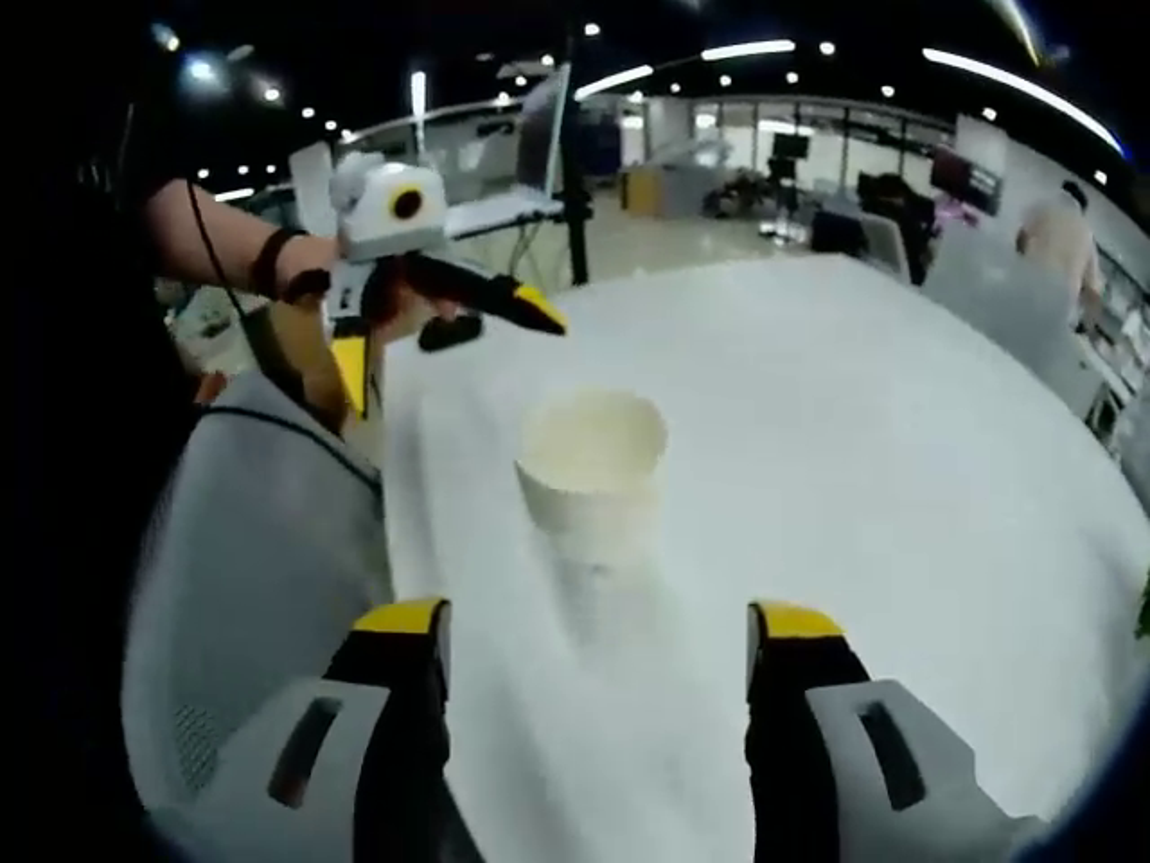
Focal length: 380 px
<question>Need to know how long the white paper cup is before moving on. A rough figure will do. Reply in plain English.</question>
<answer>88 mm or so.</answer>
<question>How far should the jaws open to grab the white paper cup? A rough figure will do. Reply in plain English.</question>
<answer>Around 59 mm, I'd say.</answer>
